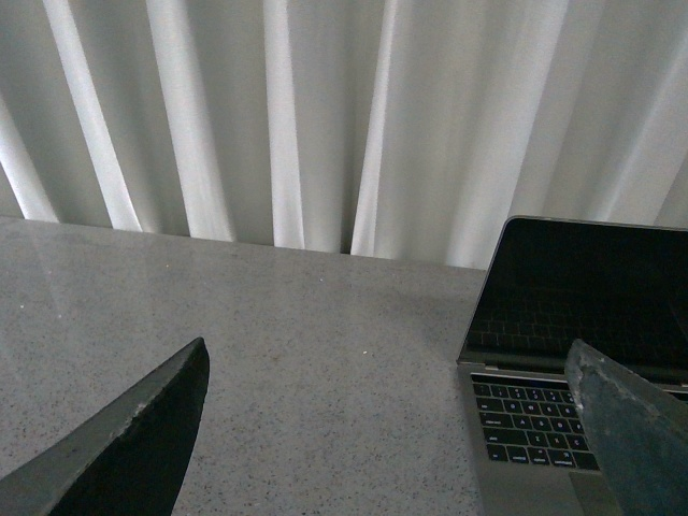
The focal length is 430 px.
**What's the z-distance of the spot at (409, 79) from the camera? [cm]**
Maybe 53.4cm.

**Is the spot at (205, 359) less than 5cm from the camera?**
Nope

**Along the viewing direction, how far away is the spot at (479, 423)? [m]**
Close to 0.426m.

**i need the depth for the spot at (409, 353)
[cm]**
51.5cm, roughly.

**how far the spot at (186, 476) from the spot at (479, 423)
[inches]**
Close to 11.0in.

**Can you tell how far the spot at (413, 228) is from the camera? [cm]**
I'd say 68.2cm.

